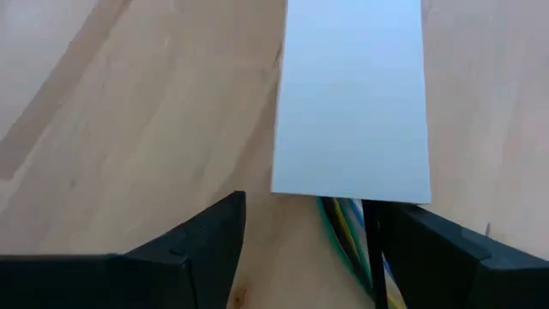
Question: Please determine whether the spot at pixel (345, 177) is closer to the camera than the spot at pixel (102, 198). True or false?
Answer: true

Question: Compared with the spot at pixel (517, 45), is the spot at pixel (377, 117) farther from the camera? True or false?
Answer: false

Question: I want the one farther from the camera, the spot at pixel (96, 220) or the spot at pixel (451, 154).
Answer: the spot at pixel (451, 154)

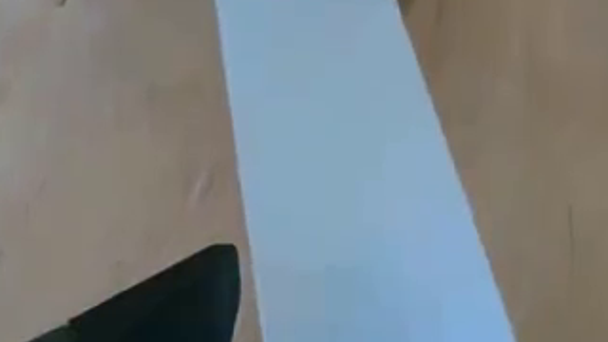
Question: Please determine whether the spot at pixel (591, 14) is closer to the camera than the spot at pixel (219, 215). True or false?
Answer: false

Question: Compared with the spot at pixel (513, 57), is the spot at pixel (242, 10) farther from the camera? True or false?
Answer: false

